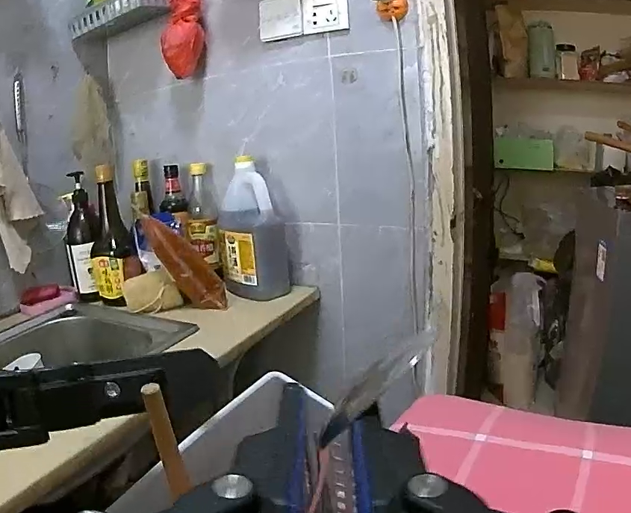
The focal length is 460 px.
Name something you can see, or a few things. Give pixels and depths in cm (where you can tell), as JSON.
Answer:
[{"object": "steel sink", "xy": [78, 337], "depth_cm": 78.6}, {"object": "wooden-handled utensil", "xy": [166, 438]}, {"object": "blurred shiny metal spoon", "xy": [377, 375]}]

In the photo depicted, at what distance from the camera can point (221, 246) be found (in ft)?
2.763

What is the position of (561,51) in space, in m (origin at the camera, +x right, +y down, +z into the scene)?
(1.050, -0.896, 1.628)

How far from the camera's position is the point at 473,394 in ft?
5.425

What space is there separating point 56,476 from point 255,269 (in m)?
0.491

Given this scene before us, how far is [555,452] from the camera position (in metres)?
0.341

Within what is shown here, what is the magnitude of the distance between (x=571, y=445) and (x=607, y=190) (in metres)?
1.112

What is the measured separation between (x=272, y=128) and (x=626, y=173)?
57.65 inches

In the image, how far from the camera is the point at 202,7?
0.824 metres

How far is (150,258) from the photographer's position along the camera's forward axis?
0.822 m

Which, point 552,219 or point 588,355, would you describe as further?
point 552,219

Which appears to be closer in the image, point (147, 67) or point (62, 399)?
point (62, 399)

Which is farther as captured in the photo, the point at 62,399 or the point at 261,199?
the point at 261,199

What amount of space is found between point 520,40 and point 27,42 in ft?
5.954

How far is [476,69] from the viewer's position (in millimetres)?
1381

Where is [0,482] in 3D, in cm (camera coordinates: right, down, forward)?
(-31.3, 21.8, 33.3)

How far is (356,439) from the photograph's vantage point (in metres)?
0.099

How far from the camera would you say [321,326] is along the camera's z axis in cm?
88.2
